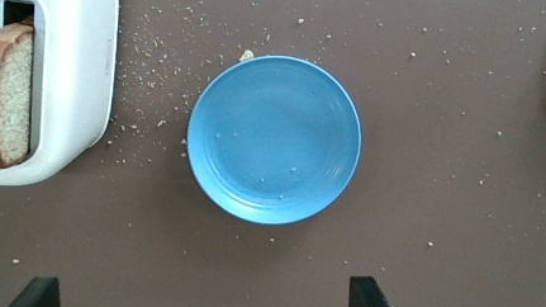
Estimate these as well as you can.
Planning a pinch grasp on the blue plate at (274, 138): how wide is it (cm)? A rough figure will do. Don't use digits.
Twenty centimetres.
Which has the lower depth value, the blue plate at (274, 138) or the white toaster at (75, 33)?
The white toaster.
